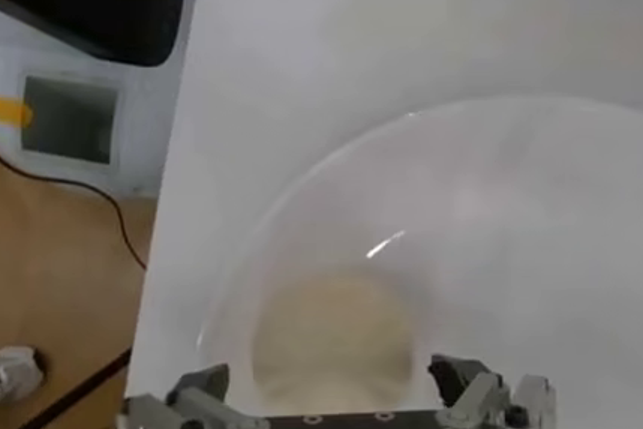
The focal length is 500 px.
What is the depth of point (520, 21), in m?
0.257
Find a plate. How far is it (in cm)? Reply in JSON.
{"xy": [571, 197], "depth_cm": 24.4}
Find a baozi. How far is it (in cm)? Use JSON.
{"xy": [328, 336], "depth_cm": 25.1}
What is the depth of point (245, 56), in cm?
27.2
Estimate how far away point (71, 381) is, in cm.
107.0
